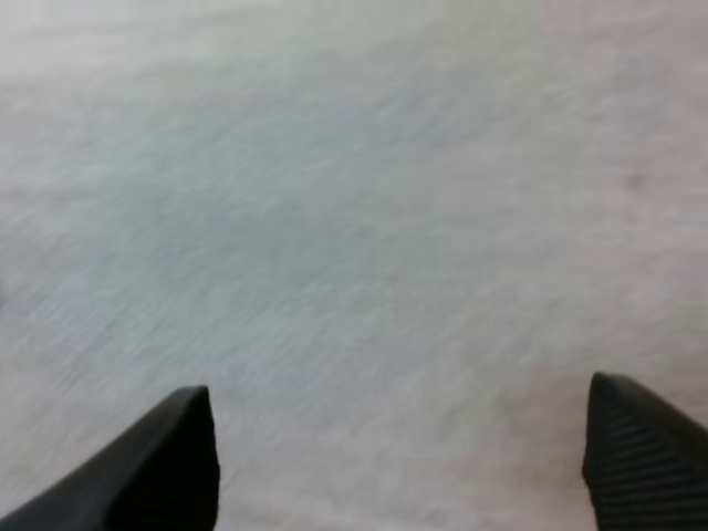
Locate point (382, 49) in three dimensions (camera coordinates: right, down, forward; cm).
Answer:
(1.4, -16.3, 48.6)

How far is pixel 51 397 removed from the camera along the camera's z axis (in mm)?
463

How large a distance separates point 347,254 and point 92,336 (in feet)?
0.62

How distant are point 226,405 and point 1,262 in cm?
23.0

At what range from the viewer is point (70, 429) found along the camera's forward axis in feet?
1.48

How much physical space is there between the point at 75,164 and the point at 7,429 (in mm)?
205

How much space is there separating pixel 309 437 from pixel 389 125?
8.43 inches

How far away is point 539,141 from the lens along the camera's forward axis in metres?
0.42

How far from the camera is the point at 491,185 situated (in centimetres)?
42.2

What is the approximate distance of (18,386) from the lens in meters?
0.47

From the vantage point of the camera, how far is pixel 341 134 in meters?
0.47

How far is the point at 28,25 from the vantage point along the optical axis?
606mm

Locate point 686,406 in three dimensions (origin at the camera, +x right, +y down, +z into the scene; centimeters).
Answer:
(16.5, 6.7, 34.6)

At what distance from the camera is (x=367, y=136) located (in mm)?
464

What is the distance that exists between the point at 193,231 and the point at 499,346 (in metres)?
0.23

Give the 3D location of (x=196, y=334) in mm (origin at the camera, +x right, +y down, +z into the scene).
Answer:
(-110, 39, 449)

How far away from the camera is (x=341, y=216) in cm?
44.7

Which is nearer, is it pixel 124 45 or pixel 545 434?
pixel 545 434

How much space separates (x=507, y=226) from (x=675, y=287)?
0.10m

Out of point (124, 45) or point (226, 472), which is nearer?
point (226, 472)
